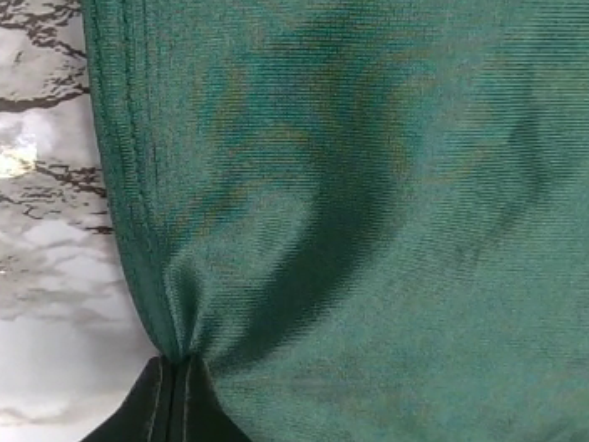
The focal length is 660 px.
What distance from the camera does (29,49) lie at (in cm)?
10.8

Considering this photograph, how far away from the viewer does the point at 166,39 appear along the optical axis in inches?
4.48

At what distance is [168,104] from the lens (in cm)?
11.9

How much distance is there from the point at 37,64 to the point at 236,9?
0.035 metres

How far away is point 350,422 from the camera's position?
167 mm

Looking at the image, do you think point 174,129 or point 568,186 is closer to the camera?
point 174,129

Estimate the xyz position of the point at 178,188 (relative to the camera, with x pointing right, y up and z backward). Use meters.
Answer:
(-0.023, 0.006, -0.127)

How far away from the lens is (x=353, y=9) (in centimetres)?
12.0

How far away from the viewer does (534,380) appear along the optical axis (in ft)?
0.569

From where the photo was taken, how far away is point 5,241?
0.123 meters

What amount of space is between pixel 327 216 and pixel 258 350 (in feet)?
0.116

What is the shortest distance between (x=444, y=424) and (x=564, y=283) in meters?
0.047

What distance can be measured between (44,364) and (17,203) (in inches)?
1.59

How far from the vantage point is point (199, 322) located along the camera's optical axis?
141mm

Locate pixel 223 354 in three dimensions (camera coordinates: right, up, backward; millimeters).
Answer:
(-16, -30, -147)

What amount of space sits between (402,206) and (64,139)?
6.9 centimetres

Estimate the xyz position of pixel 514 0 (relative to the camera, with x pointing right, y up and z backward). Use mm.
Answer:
(39, 39, -127)

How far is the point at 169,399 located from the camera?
4.32 inches

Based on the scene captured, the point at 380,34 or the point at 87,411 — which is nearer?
the point at 380,34

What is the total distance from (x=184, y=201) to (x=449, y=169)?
0.054 meters
